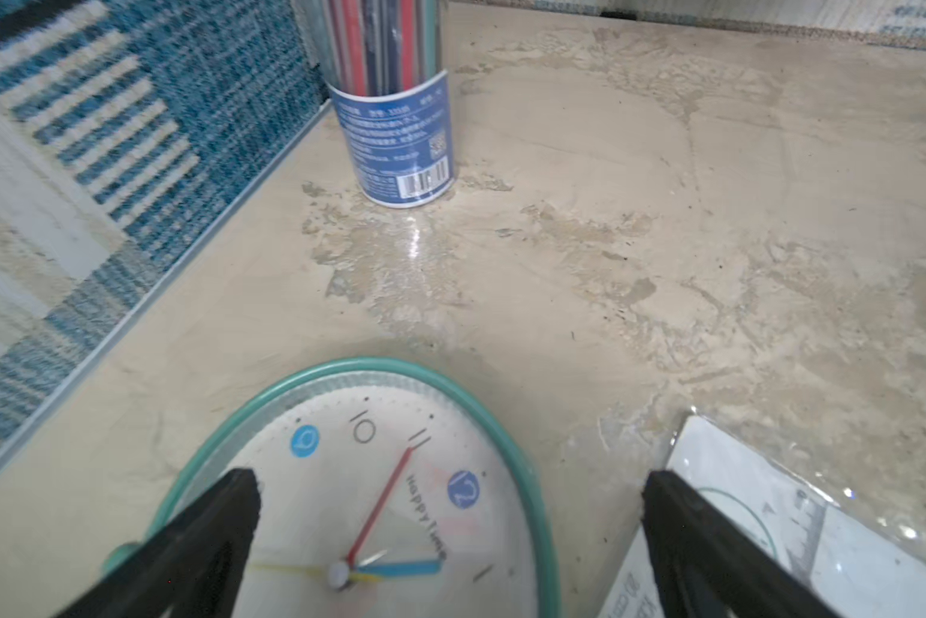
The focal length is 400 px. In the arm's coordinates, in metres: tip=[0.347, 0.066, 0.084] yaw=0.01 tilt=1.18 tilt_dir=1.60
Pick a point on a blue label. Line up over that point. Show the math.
Blue label: pixel (395, 148)
Where the gripper would land: (469, 529)
Offset right in the picture ~ -0.038 m
Offset up in the picture ~ 0.167 m
Picture right, in the arm's axes = (cos(yaw), sin(yaw)) = (cos(0.01), sin(0.01)) = (1.000, 0.010)
Picture up, in the arm's axes = (-sin(yaw), cos(yaw)) = (-0.010, 1.000)
Move = offset right * picture right + offset up * picture up = -0.038 * (1.000, 0.010) + 0.167 * (-0.010, 1.000) = (-0.040, 0.167) m
Target = tip + move = (0.347, 0.066) + (-0.040, 0.167) = (0.307, 0.233) m
Distance to move = sqrt((-0.040)**2 + 0.167**2) = 0.172 m
Already lined up (within 0.02 m)? 0.172 >= 0.02, so no
